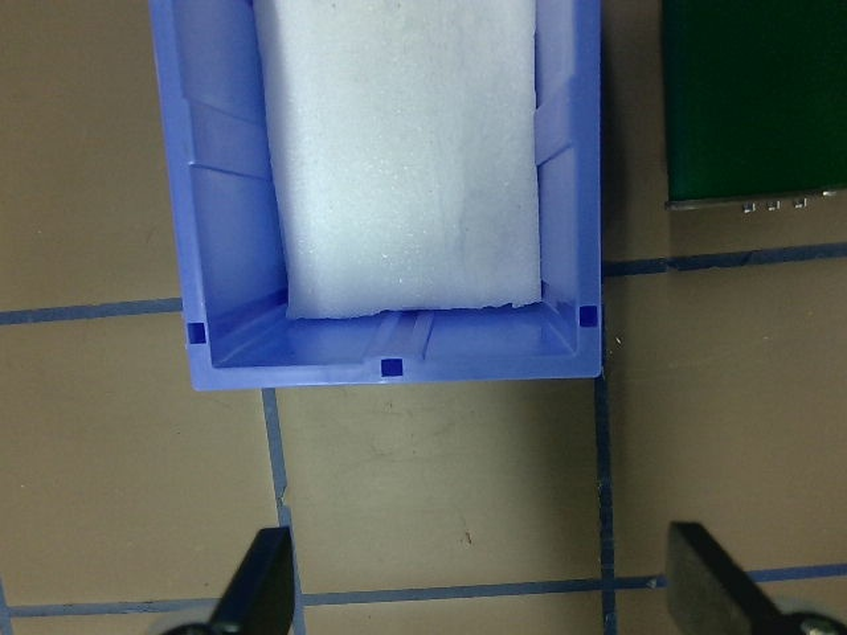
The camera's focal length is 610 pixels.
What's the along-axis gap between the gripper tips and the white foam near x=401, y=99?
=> 238 mm from the fingertips.
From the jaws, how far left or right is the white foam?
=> From here, 30 mm to the left.
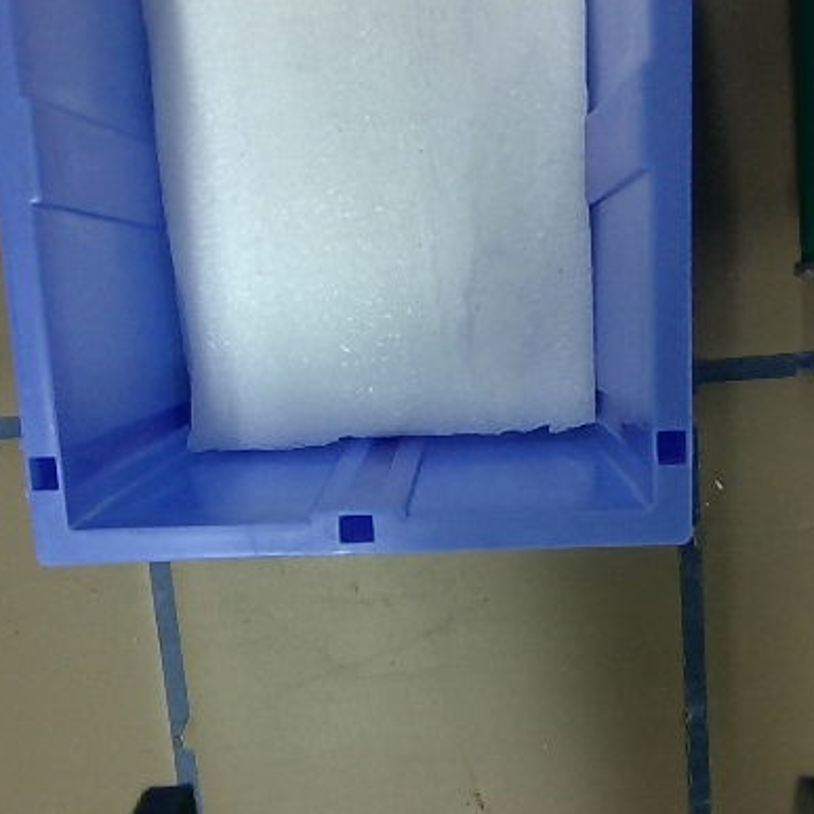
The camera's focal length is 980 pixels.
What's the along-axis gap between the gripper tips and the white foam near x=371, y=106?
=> 235 mm from the fingertips.
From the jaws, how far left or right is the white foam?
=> From here, 30 mm to the left.
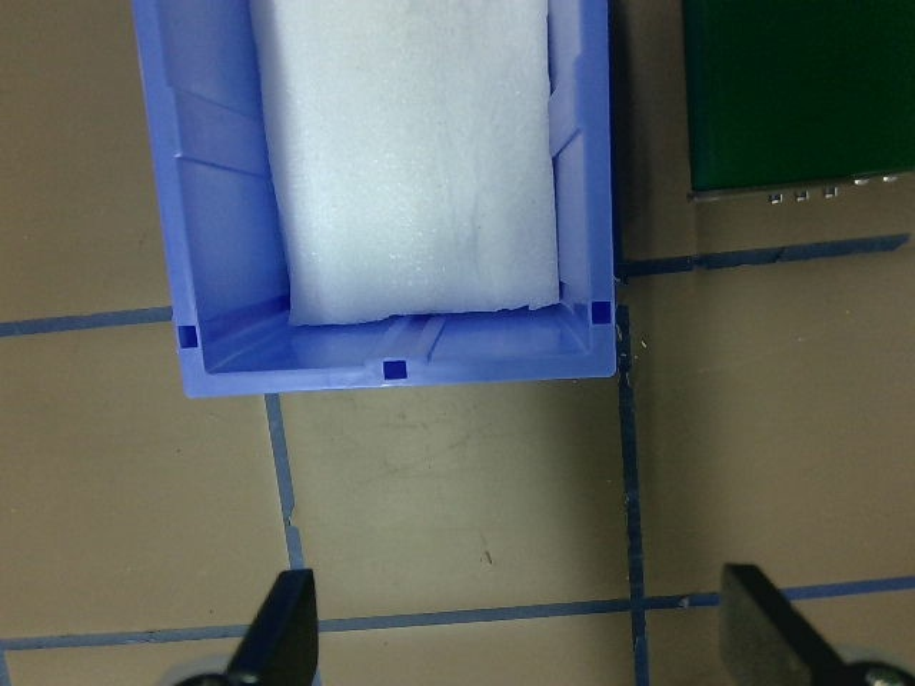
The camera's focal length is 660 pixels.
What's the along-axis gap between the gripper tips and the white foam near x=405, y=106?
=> 245 mm from the fingertips.
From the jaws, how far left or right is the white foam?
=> From here, 47 mm to the left.
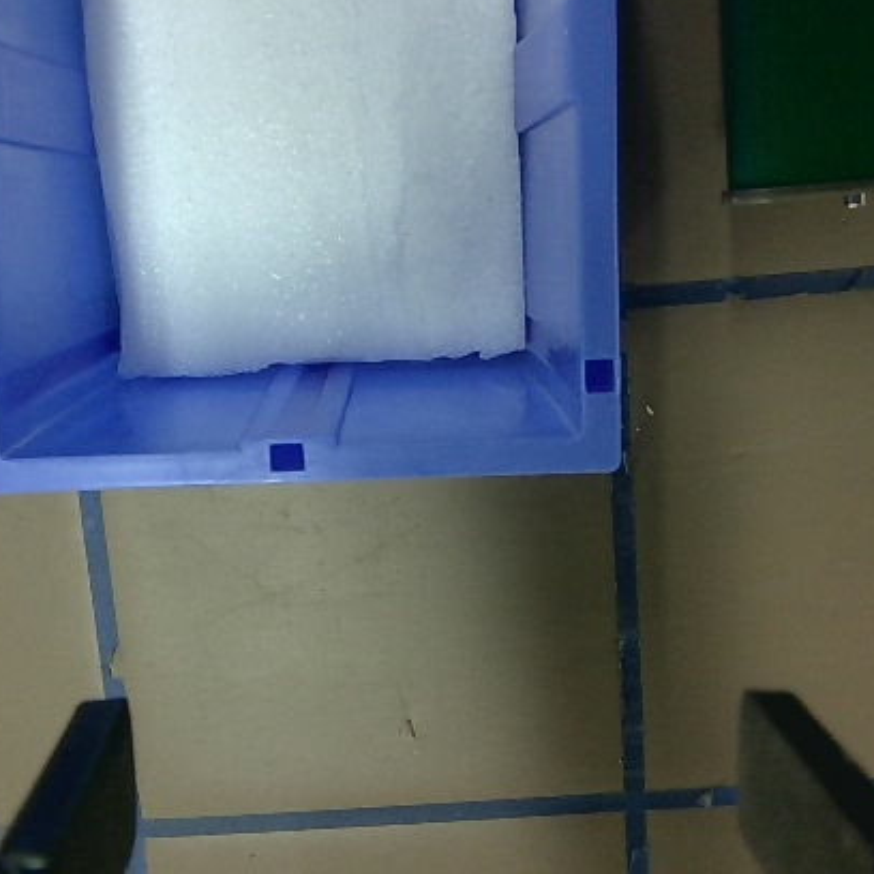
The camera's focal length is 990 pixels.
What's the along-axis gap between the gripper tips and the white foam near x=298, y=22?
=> 243 mm from the fingertips.
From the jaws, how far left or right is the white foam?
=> From here, 34 mm to the left.
